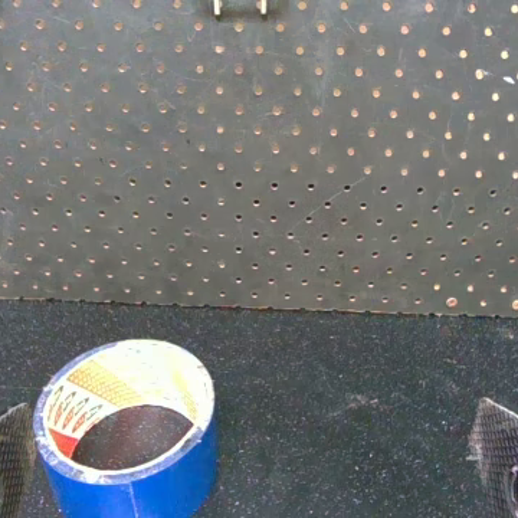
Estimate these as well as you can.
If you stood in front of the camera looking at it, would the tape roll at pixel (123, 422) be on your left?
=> no
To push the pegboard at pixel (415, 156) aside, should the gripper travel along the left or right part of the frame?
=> right
